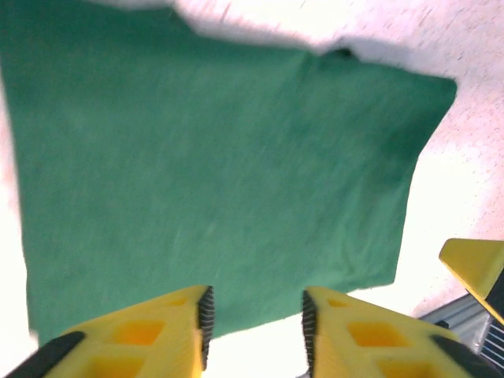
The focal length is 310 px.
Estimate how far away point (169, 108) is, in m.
0.183
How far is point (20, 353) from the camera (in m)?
0.184
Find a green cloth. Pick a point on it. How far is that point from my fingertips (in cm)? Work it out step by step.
Where the fingertips would meet: at (256, 301), depth ≈ 9.3 cm
Green cloth: at (186, 159), depth ≈ 19.7 cm
Ahead = object depth − fingertip depth = 19.7 − 9.3 = 10.4 cm
Right of the fingertips ≈ -4.3 cm
Down from the fingertips ≈ -5.3 cm
Distance = √(ahead² + right² + down²) = √(10.4² + (-4.3)² + (-5.3)²) = 12.4 cm
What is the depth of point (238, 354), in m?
0.282
